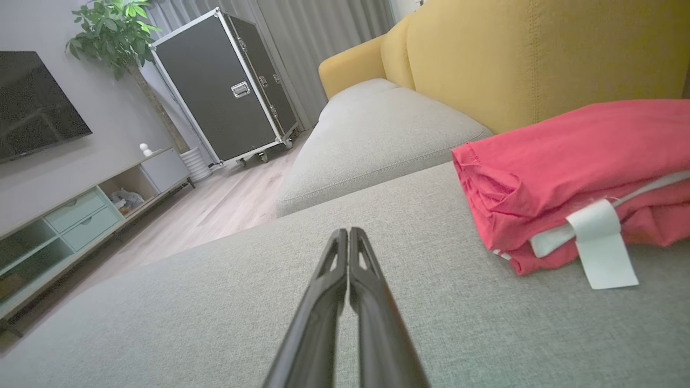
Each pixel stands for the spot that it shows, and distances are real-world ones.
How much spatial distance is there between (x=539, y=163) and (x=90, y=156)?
10.479 feet

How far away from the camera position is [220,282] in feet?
1.06

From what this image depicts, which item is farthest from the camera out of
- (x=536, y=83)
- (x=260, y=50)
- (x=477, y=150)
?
(x=260, y=50)

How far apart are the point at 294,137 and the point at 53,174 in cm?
220.3

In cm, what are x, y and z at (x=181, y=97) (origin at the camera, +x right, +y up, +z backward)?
(-151.1, 109.5, -241.7)

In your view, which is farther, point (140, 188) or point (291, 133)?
point (291, 133)

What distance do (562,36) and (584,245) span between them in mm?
444

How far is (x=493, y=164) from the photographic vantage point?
0.23 m

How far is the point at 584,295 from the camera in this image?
6.54 inches

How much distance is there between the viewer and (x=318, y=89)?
11.142ft

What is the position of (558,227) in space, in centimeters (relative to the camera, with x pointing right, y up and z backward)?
(14.9, -0.8, -18.2)

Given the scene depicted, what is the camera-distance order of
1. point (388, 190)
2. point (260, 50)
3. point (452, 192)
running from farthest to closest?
point (260, 50), point (388, 190), point (452, 192)

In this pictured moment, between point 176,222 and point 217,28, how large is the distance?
162.9 centimetres

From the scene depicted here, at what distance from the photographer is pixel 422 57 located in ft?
3.61

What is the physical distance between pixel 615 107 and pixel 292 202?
560 millimetres

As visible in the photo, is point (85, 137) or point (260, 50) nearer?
point (85, 137)

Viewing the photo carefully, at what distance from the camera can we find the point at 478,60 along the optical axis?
604 millimetres

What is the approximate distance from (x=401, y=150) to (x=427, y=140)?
6.1 centimetres

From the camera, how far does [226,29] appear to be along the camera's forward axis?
2.16 meters

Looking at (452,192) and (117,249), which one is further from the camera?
(117,249)

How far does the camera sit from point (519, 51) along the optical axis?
468 millimetres

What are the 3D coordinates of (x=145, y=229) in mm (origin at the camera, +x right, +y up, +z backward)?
(-1704, -118, -2234)

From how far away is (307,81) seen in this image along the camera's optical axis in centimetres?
335.8
